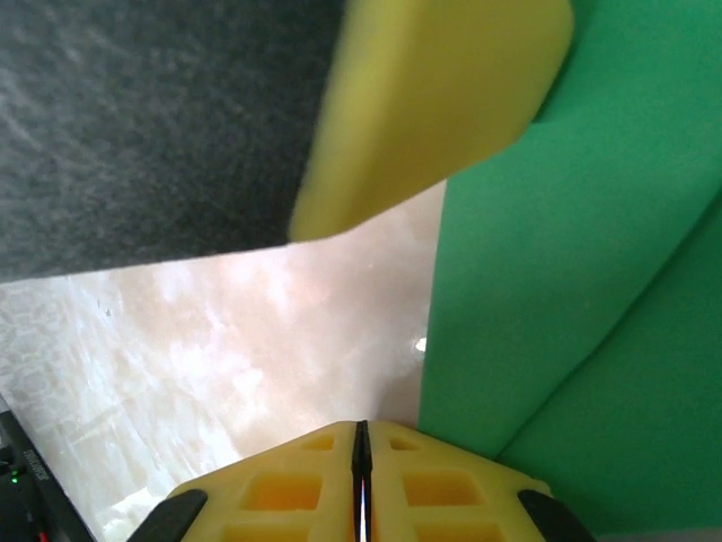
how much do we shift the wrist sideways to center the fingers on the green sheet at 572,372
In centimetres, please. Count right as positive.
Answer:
2.9
